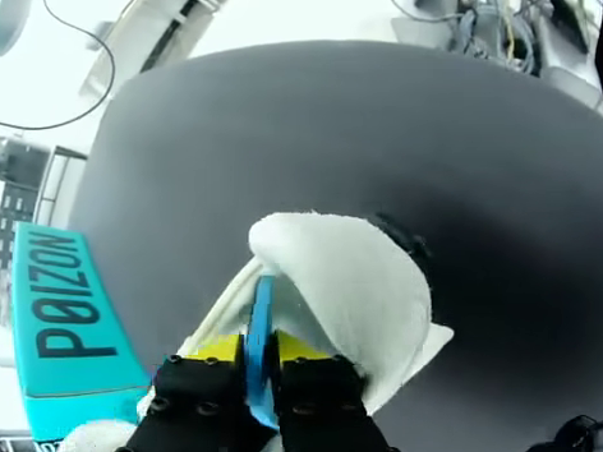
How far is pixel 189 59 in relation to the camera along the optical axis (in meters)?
0.347

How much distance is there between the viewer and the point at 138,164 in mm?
345

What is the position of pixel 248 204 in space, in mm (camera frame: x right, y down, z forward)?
(-44, -18, 220)

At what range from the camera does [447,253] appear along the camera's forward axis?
143 millimetres

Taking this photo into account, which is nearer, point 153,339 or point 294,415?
point 294,415

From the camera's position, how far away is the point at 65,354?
0.186m

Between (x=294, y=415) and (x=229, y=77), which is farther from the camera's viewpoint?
(x=229, y=77)

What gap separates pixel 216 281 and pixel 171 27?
11.134 ft

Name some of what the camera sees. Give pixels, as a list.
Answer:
- insole (262, 313)
- white shoe (362, 286)

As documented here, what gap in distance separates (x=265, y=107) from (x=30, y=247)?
1.458 feet

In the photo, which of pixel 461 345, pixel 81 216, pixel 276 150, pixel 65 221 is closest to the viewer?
pixel 461 345

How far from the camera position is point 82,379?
0.176m

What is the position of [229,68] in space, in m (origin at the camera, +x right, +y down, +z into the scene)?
(-0.082, -0.195, 0.281)

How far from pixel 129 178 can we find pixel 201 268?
0.781 feet

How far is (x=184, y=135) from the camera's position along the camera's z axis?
0.293 m

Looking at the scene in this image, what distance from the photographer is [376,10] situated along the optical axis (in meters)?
1.069

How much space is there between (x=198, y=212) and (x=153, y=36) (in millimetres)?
3208

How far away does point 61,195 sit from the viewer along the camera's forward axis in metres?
1.987
